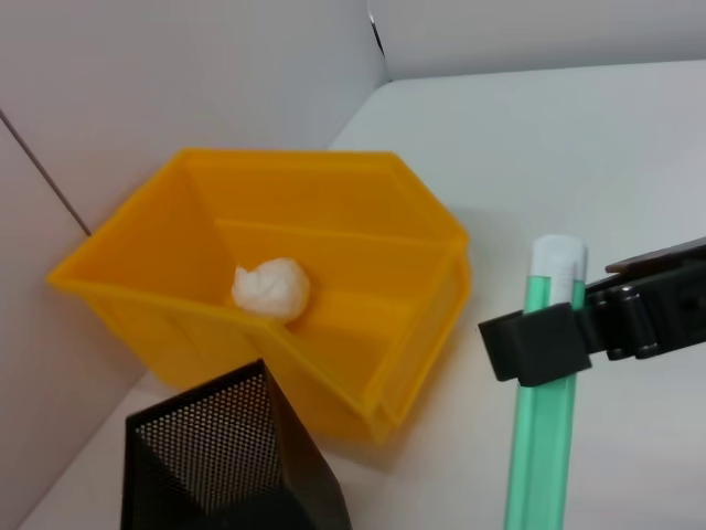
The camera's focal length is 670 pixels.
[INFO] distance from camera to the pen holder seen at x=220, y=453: 33.6cm.
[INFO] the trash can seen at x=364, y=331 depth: 47.0cm.
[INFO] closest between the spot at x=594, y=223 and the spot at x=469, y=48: The spot at x=594, y=223.
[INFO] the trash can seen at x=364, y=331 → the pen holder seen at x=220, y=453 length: 16.0cm.
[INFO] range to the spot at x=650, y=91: 56.7cm.
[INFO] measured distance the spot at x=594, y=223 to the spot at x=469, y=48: 30.2cm.
